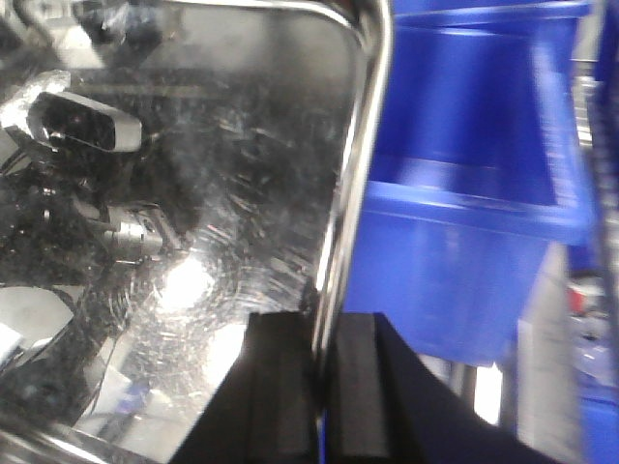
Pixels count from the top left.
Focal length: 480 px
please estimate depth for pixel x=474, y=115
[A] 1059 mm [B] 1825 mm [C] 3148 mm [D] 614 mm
[D]
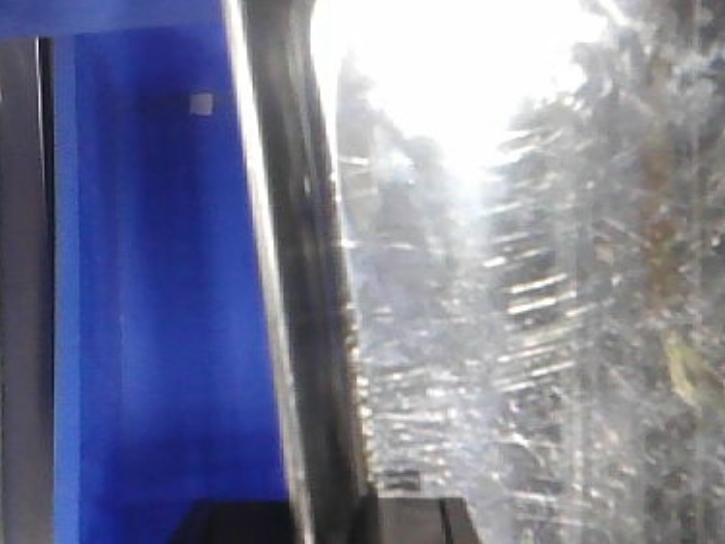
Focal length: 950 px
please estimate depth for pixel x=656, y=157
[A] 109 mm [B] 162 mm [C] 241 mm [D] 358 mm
[B]
